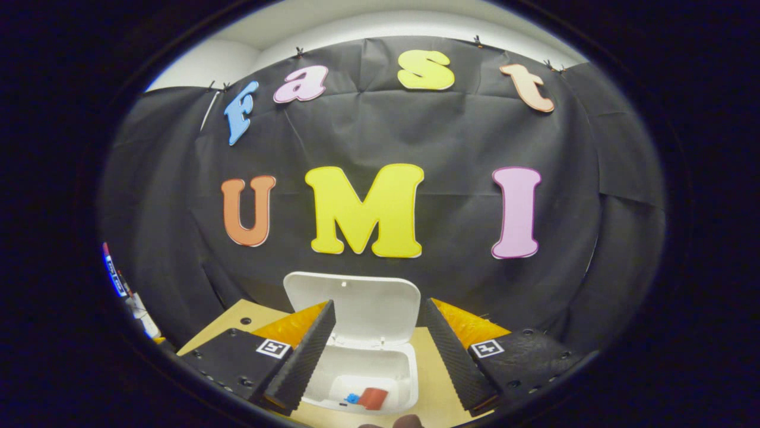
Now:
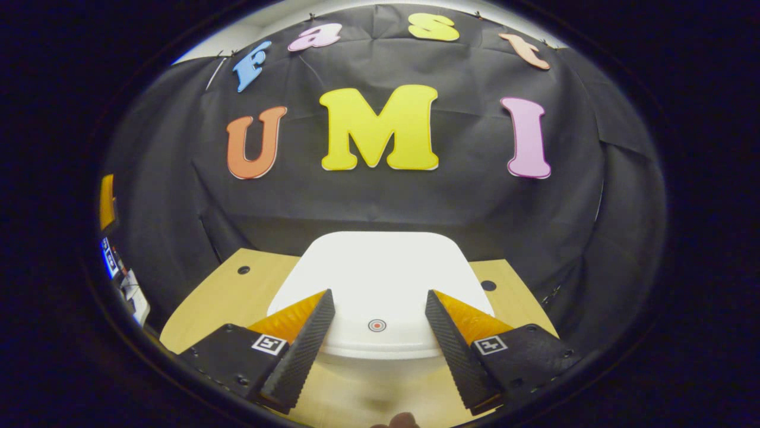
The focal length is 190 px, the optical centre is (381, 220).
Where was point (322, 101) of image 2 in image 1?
[307, 179]
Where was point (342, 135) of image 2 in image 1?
[328, 221]
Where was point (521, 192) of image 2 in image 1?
[505, 268]
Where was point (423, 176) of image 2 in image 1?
[407, 262]
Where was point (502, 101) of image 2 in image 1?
[494, 174]
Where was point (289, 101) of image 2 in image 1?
[277, 170]
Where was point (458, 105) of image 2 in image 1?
[446, 184]
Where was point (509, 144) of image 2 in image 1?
[496, 227]
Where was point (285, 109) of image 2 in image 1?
[274, 180]
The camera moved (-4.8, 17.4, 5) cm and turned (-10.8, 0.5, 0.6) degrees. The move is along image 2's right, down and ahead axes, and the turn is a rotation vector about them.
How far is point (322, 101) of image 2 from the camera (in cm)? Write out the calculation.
Same point in image 1: (307, 179)
Lens distortion: too large to triangulate
Depth: about 45.0 cm
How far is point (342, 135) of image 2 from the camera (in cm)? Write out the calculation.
Same point in image 1: (328, 221)
Lens distortion: too large to triangulate
Depth: about 48.6 cm
